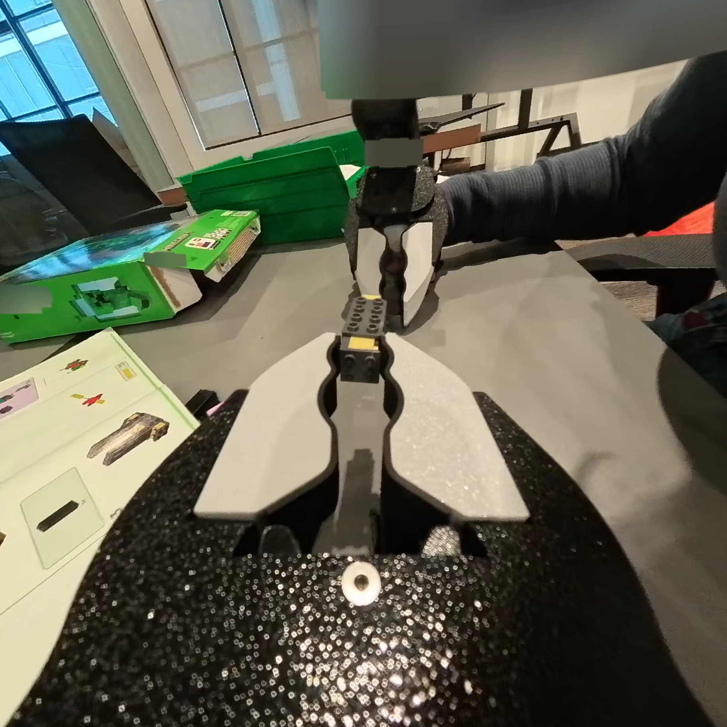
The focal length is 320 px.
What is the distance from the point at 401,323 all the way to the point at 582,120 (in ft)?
13.329

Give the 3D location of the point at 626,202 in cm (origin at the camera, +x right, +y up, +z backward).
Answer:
(26.5, 16.3, -33.0)

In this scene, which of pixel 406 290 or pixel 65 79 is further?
pixel 65 79

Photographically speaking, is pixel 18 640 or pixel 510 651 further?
pixel 18 640

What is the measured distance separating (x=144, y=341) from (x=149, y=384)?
0.340 feet

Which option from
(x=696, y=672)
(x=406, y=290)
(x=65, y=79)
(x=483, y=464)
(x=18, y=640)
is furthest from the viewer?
(x=65, y=79)

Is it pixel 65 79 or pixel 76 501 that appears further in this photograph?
pixel 65 79

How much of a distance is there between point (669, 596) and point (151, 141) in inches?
184.65

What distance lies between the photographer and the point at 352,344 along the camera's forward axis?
0.125 m

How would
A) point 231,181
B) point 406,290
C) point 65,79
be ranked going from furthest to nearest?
1. point 65,79
2. point 231,181
3. point 406,290

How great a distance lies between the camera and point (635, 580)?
0.183ft

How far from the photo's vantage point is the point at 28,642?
0.148 metres

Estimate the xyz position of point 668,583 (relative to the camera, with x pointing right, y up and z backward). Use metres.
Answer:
(0.118, -0.086, -0.129)

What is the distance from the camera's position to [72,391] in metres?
0.307

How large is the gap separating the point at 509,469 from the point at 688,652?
11.6cm

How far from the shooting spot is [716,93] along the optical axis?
0.783ft

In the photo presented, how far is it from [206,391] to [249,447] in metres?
0.211

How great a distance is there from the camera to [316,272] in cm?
43.7

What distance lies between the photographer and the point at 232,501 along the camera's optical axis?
6.5cm

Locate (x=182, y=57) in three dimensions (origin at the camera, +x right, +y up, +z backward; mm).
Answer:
(-1863, 3132, -3210)

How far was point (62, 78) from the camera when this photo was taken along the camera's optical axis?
3231mm

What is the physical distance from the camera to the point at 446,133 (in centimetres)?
65.2

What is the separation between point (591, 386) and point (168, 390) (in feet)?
1.003
